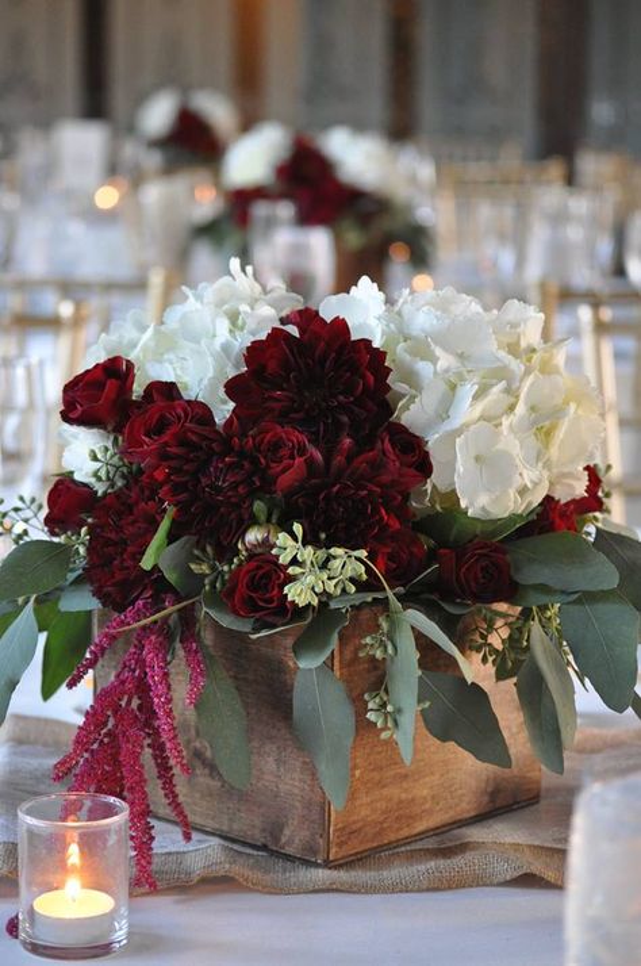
The seeded eucalyptus sprig at pixel (317, 568) and the clear glass votive holder at pixel (73, 874) sit about 0.20 m from each other.
Measured from the camera, the wooden box planter at pixel (376, 759) is 1.39 m away.
Measured end to end, the clear glass votive holder at pixel (73, 874) is approximately 0.08 m.
The breadth of the clear glass votive holder at pixel (73, 874) is about 0.05 m.
A string stretched from the hanging pink amaranthus at pixel (135, 725) to the glass vase in background at pixel (265, 233) would measure 2.69 m.
The breadth of the glass vase in background at pixel (265, 233) is about 0.07 m.
The camera sees the glass vase in background at pixel (265, 233) at a depth of 4.00 m.
